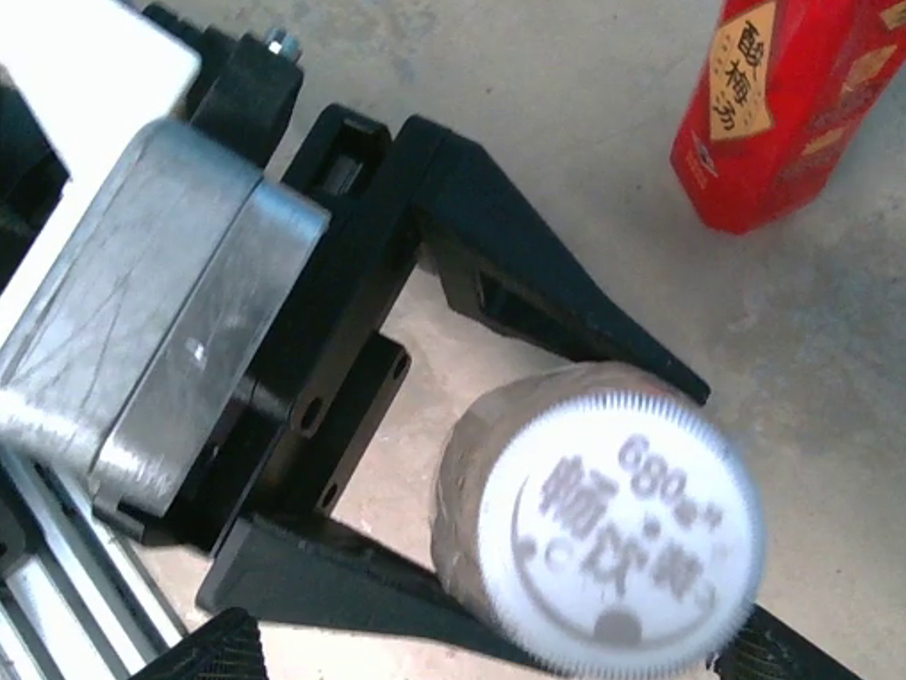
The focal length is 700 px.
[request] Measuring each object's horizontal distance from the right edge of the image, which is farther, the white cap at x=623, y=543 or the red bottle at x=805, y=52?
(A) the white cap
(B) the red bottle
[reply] A
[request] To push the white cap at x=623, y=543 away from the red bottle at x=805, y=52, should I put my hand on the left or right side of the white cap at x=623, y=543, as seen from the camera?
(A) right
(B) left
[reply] A
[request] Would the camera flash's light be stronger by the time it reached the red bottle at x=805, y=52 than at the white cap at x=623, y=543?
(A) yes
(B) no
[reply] B
